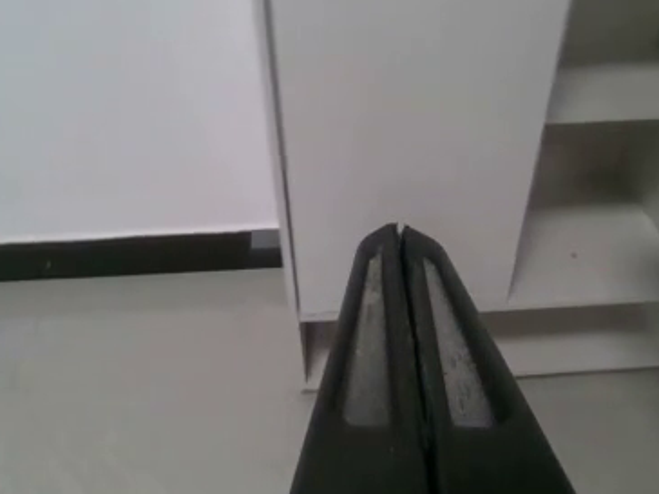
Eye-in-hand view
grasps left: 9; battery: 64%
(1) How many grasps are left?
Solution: There are 9 grasps left.
(2) Distance of point (305, 100) from the lens? Reply in plain English.
Solution: Around 43.7 cm.
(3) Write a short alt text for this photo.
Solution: A dark two-fingered gripper points toward a white cabinet with open shelves.
(4) Which has the larger depth value, the cabinet at (428, 102) or point (630, 393)? Reply in plain English.
Solution: point (630, 393)
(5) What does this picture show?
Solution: It shows a gripper's closed dark fingers in front of a white cabinet, with a pale floor and a white wall around it.
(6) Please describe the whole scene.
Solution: A white cabinet stands on a pale grey floor, with a flat panel at the front and open shelves on the right. To its left is a white wall with a dark baseboard. Two dark gripper fingers with grey inset pads reach in from the bottom of the view.
